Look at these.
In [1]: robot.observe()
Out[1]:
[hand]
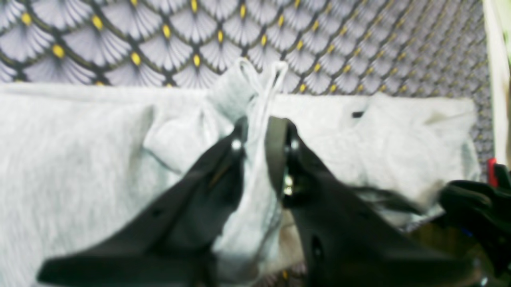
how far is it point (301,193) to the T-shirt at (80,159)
~114mm
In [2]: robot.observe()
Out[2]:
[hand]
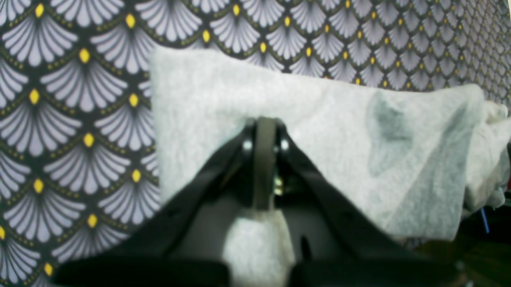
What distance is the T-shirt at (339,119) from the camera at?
~131mm
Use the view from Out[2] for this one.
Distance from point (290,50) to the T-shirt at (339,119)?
~66mm
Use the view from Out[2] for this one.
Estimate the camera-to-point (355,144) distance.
~136mm
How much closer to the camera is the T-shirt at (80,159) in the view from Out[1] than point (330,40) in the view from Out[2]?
64mm
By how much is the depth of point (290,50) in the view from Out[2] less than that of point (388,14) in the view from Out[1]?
99mm
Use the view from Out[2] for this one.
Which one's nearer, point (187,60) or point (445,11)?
Point (187,60)
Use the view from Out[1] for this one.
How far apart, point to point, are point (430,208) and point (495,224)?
~49mm
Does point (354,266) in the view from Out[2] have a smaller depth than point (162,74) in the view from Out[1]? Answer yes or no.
Yes
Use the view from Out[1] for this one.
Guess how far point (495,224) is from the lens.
~194mm
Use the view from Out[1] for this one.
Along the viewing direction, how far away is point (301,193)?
~85mm
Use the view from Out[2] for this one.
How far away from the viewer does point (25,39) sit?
~94mm
